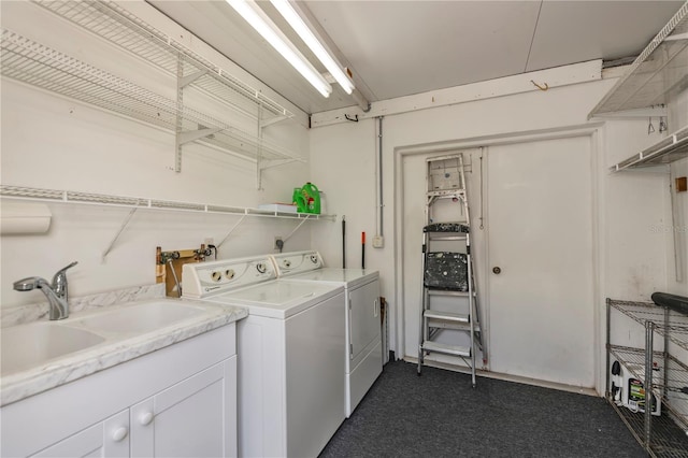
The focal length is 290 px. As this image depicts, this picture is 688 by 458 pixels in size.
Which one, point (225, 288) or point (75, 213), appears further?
point (225, 288)

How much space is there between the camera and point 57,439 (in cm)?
79

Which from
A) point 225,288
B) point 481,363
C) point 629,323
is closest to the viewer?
point 225,288

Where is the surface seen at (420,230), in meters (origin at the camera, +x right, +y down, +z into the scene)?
(0.79, 0.02, 2.98)

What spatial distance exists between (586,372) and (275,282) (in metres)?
2.66

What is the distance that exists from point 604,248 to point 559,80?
4.50 ft

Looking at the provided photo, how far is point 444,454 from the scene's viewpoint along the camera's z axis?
5.65ft

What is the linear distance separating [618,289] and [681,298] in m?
0.37

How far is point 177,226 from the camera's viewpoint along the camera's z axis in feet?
5.95

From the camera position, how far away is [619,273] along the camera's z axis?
7.17 ft

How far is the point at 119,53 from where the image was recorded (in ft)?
5.02

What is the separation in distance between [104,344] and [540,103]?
10.3 ft

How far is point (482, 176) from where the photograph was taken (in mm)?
2752

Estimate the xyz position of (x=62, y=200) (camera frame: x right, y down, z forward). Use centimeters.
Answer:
(-110, -11, 114)

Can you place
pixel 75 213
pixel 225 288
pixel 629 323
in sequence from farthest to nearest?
pixel 629 323 → pixel 225 288 → pixel 75 213

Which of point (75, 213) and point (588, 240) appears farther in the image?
point (588, 240)

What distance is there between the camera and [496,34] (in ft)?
6.43

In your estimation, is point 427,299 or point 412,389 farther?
point 427,299

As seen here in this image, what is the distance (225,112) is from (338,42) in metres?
0.96

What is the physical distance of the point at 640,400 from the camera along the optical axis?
2023 millimetres

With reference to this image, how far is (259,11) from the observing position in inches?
51.6

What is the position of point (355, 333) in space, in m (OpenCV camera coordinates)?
(0.08, 0.76, 2.10)

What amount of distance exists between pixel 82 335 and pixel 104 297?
1.07 feet
